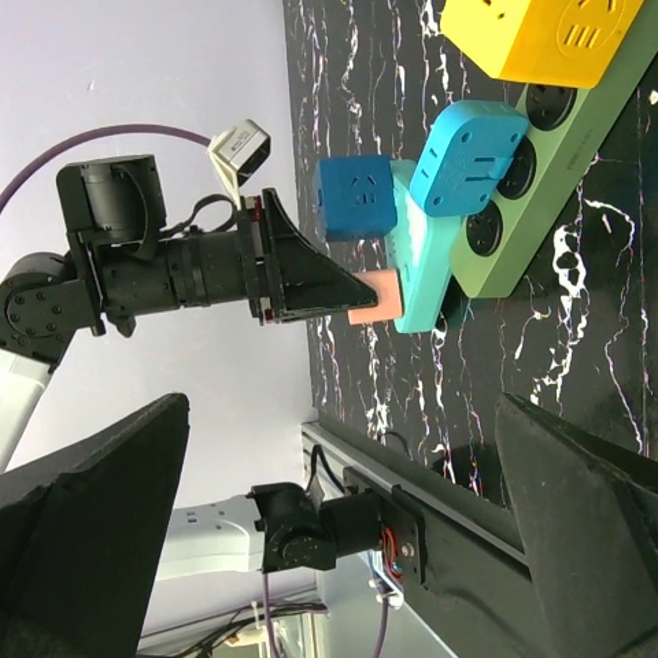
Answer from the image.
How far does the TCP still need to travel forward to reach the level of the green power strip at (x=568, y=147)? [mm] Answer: 179
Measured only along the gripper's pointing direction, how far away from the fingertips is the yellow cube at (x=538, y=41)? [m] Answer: 0.155
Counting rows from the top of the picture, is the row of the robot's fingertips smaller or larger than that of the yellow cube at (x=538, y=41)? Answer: Larger.
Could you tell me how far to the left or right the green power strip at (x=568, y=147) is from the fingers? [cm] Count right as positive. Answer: +12.1
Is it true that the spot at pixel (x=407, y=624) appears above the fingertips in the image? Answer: No.
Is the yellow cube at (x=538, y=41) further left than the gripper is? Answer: No.
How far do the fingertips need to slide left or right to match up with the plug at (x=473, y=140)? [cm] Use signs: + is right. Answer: +6.9
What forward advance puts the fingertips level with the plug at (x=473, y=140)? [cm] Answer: 17.8
